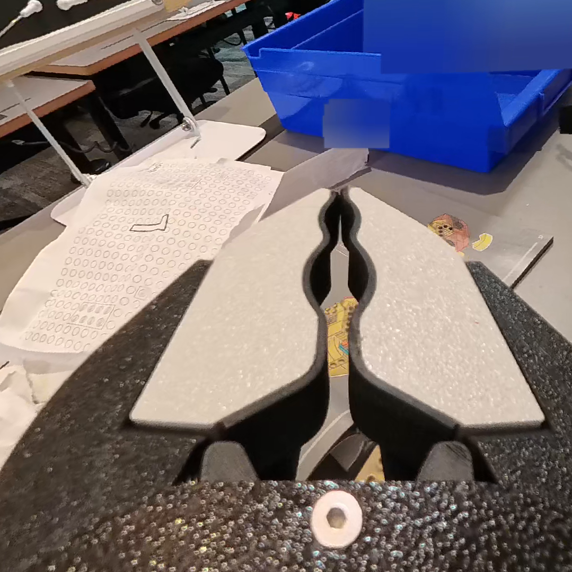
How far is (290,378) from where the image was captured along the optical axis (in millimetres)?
72

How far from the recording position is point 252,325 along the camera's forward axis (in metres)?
0.082

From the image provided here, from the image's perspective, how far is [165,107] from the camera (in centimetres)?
211.8

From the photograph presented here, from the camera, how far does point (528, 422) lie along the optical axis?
0.205 feet

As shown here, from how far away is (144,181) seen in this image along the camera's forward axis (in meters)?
0.393

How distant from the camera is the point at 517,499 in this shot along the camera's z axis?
0.052m

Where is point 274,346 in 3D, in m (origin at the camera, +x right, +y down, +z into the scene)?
(-0.001, 0.010, 0.078)

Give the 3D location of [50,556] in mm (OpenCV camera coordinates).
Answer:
(-24, 28, 54)

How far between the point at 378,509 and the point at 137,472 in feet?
0.106

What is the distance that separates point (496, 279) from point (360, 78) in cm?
31.7

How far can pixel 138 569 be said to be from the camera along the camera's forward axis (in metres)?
0.052

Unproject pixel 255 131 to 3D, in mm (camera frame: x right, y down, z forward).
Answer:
(-35, -193, 514)

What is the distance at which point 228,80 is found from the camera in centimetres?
337.7

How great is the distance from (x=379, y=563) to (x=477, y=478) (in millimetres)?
20

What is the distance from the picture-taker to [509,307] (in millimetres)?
79

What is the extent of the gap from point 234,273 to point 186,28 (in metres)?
1.890
